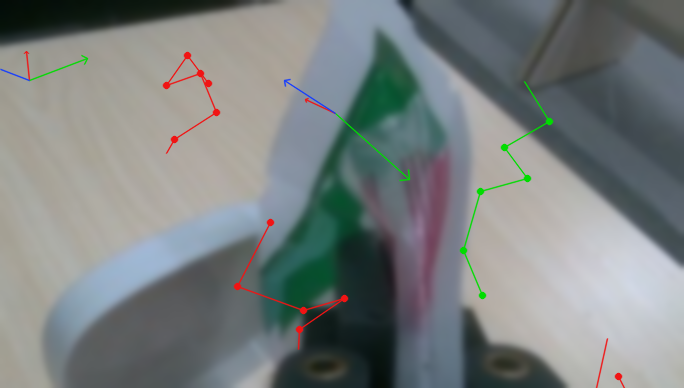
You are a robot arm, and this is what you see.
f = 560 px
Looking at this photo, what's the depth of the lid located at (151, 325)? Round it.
13 cm
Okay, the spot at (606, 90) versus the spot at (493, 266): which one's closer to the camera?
The spot at (493, 266)
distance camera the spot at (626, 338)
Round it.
37 cm
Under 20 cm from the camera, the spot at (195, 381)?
Yep
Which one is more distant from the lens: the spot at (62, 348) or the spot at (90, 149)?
The spot at (90, 149)
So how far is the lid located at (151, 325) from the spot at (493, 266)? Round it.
30 cm
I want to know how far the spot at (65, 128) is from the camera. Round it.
38 cm
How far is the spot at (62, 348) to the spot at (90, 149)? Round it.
30 cm
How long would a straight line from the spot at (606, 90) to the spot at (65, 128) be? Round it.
188 cm
